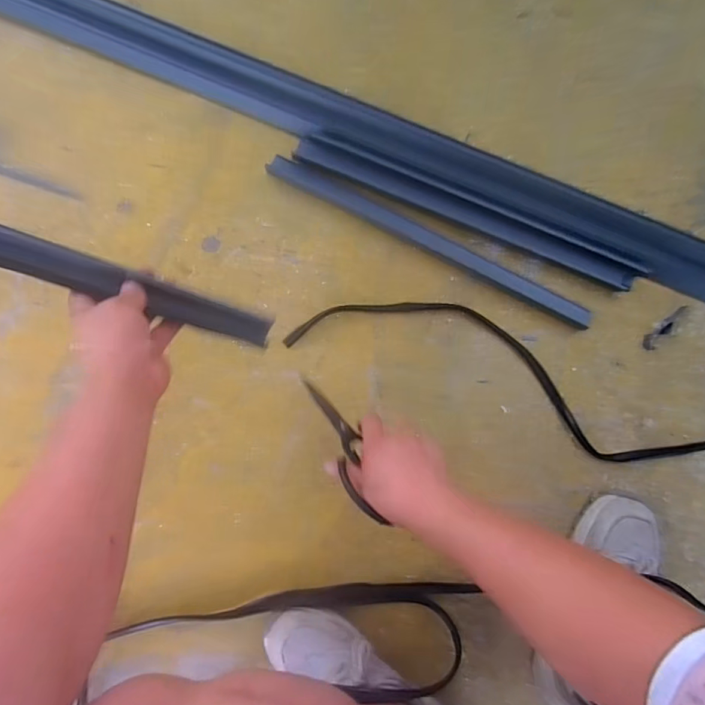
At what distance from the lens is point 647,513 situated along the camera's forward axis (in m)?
0.582

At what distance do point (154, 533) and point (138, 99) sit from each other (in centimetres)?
56.9

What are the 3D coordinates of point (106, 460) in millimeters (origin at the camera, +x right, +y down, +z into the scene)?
(-172, 76, 325)

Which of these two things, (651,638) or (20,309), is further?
(20,309)

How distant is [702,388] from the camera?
64.6cm

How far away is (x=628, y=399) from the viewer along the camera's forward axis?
2.090 feet

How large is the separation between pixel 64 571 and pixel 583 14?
0.832m

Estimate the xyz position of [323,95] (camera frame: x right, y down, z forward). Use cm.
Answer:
(-3.8, -32.8, 62.0)

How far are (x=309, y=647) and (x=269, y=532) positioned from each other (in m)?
0.137

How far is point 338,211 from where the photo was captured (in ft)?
2.094

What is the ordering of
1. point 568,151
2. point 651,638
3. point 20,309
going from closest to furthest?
point 651,638
point 20,309
point 568,151

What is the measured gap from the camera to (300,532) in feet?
1.939

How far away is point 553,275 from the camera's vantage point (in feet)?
2.097

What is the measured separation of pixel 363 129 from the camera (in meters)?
0.615

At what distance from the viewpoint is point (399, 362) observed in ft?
2.035

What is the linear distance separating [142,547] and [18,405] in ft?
0.811

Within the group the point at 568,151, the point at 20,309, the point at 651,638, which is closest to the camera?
the point at 651,638

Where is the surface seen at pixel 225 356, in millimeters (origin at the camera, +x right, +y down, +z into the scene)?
(-165, 6, 611)

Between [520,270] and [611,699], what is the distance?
1.557 feet

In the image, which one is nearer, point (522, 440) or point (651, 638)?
point (651, 638)

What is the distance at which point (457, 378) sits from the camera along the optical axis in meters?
0.614

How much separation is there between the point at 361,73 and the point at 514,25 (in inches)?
8.19

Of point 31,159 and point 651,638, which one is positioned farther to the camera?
point 31,159
